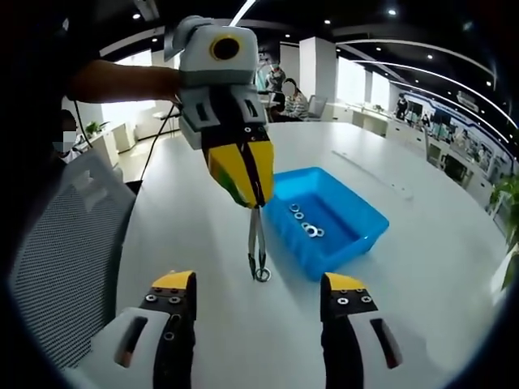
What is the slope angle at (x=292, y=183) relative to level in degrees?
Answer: approximately 84°
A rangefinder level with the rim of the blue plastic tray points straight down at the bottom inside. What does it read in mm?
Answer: approximately 50 millimetres
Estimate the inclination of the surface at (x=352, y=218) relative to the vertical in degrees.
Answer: approximately 10°
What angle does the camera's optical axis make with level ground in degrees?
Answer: approximately 35°
